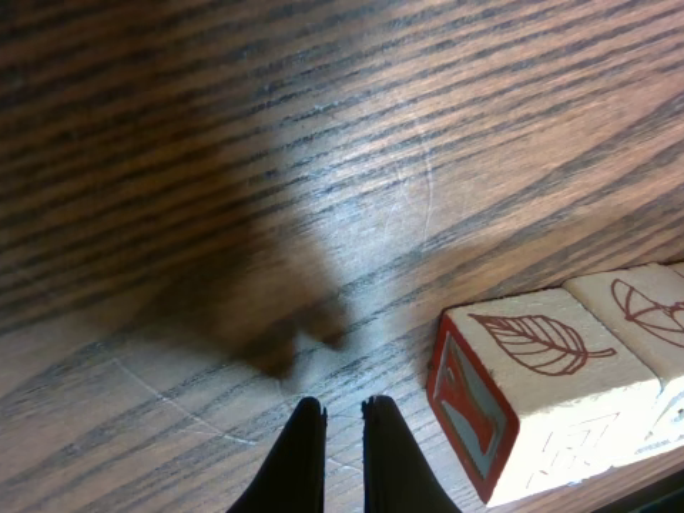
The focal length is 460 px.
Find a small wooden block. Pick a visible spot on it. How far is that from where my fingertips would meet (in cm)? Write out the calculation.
Where the fingertips would meet: at (334, 421), depth ≈ 9.5 cm
Small wooden block: at (542, 391), depth ≈ 8.1 cm
Forward = object depth - fingertip depth = 8.1 - 9.5 = -1.4 cm
Right of the fingertips ≈ 3.7 cm
Down from the fingertips ≈ -1.0 cm
Total distance = √(forward² + right² + down²) = √((-1.4)² + 3.7² + (-1.0)²) = 4.1 cm
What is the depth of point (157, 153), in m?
0.063
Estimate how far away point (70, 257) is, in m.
0.068
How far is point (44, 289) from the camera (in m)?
0.070
